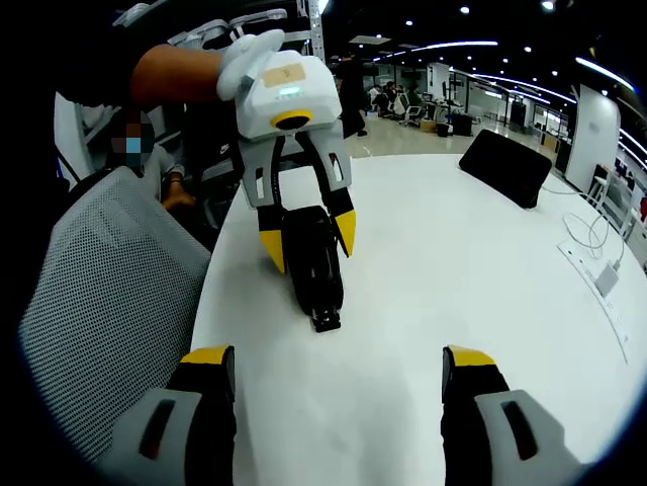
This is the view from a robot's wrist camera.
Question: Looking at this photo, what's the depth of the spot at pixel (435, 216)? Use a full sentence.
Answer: Seen from the camera, the spot at pixel (435, 216) lies at a depth of 31.5 cm.

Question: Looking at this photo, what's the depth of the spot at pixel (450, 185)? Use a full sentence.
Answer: Seen from the camera, the spot at pixel (450, 185) lies at a depth of 39.4 cm.

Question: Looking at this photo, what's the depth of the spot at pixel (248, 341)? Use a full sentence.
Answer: Seen from the camera, the spot at pixel (248, 341) lies at a depth of 18.7 cm.

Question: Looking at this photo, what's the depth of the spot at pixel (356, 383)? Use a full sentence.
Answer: Seen from the camera, the spot at pixel (356, 383) lies at a depth of 15.2 cm.

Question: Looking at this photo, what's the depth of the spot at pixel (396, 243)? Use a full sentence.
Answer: Seen from the camera, the spot at pixel (396, 243) lies at a depth of 27.5 cm.

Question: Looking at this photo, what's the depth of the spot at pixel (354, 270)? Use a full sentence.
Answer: Seen from the camera, the spot at pixel (354, 270) lies at a depth of 24.7 cm.

